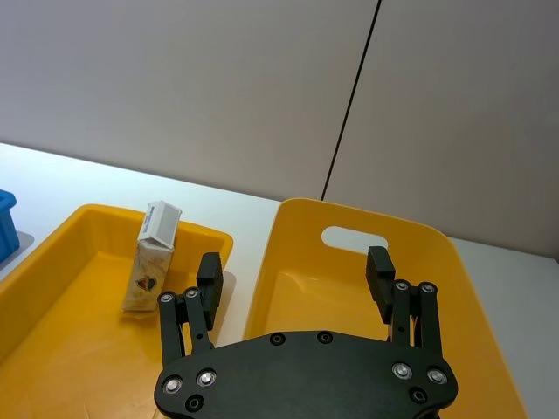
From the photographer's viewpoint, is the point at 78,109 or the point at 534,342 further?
the point at 78,109

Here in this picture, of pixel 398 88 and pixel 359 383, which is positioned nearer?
pixel 359 383

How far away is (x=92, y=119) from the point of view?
0.53 m

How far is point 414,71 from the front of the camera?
0.45 metres

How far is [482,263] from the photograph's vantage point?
561 mm

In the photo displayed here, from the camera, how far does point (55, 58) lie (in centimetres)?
48.0

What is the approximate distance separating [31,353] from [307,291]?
29.4cm

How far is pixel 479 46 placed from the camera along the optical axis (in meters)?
0.41

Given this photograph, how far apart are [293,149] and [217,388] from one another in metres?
0.46

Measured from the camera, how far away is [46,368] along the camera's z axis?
1.013 feet

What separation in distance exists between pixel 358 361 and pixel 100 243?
38.7 centimetres

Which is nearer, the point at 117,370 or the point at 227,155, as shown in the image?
the point at 117,370

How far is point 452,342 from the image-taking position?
32.6 centimetres

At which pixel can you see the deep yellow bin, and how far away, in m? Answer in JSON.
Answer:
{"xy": [349, 289], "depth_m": 0.451}

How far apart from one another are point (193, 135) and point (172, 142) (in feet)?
0.13

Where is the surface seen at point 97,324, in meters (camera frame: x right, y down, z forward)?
(-0.189, 0.119, 0.351)

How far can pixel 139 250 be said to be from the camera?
31.4 centimetres

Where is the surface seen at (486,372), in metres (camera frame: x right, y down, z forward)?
(0.162, 0.129, 0.267)
